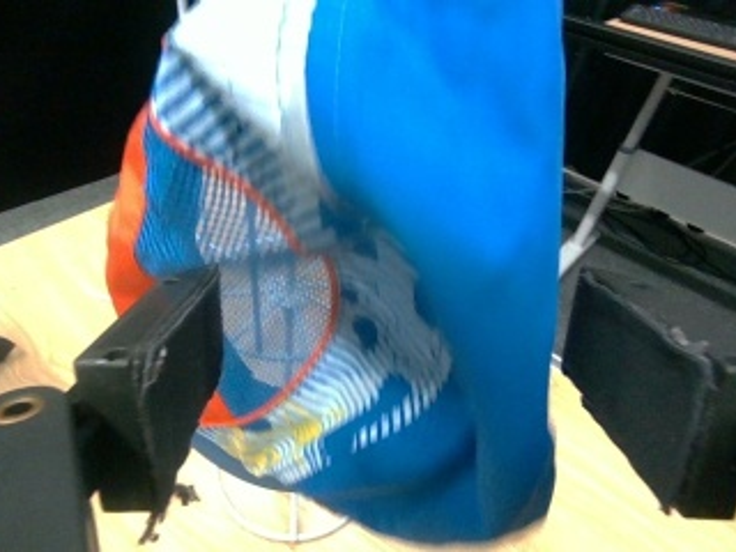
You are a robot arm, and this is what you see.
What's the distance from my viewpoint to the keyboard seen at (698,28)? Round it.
117 cm
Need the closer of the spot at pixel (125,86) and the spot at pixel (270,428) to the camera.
the spot at pixel (270,428)
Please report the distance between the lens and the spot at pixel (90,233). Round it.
61 cm
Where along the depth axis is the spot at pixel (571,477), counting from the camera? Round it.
45 cm
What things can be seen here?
A colourful cloth item, black gripper jaws, a light wooden tabletop, a wire-like stand, a keyboard on a dark table, a metal table leg and some cables.
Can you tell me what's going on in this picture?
A patterned piece of cloth hangs in front of the camera between two black gripper jaws, above a pale wooden surface with a dark, equipment-filled area behind.
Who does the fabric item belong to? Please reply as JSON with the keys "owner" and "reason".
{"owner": null, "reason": "The photo doesn't show who it belongs to, so I can't tell."}
